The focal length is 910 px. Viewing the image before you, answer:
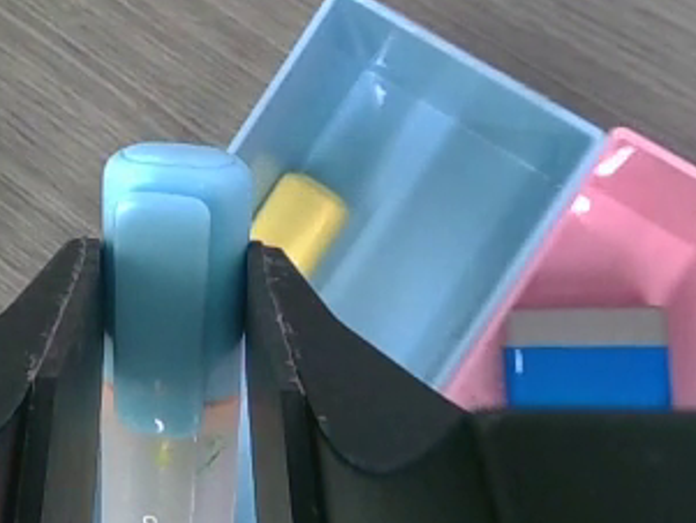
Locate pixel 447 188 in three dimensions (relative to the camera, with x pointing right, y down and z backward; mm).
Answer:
(30, -23, -287)

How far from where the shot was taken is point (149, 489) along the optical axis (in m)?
0.144

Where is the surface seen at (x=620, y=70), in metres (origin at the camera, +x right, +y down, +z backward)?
(0.082, -0.059, -0.288)

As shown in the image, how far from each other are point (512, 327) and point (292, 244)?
0.216 ft

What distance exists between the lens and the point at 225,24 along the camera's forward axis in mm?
295

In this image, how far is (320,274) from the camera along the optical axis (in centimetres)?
28.9

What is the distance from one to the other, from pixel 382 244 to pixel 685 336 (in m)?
0.090

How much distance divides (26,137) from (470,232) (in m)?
0.151

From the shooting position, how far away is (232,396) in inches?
5.61

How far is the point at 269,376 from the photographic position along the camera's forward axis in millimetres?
101

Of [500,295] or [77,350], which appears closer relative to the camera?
[77,350]

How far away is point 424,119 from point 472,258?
0.148ft

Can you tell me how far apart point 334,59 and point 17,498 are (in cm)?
19.9

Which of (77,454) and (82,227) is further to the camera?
(82,227)

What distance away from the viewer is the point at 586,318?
267mm

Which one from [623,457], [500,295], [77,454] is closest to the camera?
[623,457]

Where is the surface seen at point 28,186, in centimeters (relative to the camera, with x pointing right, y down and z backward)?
(-10.9, -2.5, -29.8)

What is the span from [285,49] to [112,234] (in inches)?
7.09

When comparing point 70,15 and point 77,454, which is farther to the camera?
point 70,15

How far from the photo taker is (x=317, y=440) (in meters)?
0.074

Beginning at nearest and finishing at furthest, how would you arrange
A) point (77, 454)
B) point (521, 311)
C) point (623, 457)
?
point (623, 457) → point (77, 454) → point (521, 311)

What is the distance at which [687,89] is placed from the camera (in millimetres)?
287

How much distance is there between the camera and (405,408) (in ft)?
0.277
